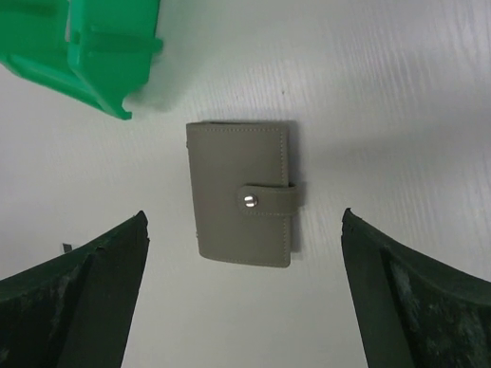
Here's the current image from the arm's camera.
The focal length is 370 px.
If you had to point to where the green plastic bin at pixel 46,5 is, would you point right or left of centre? left
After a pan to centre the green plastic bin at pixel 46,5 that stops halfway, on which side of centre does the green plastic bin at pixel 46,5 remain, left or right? left
